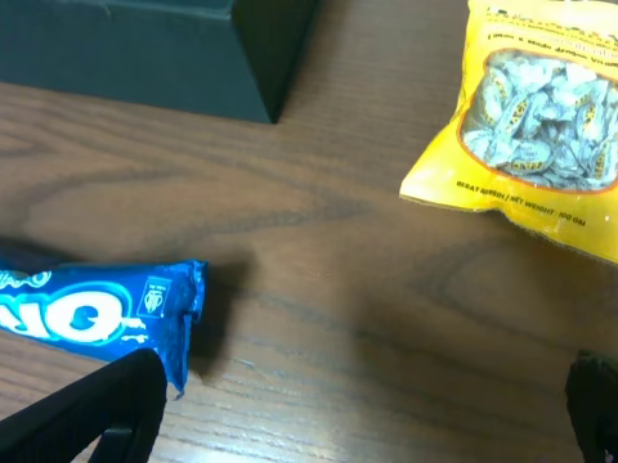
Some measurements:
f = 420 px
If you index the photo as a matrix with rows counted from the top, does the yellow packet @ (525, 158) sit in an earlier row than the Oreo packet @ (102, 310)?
Yes

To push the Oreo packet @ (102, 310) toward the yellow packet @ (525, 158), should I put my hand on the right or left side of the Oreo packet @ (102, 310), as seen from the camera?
Left

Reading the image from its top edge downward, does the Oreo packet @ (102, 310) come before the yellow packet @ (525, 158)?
No

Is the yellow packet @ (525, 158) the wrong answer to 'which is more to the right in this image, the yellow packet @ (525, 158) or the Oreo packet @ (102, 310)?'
No

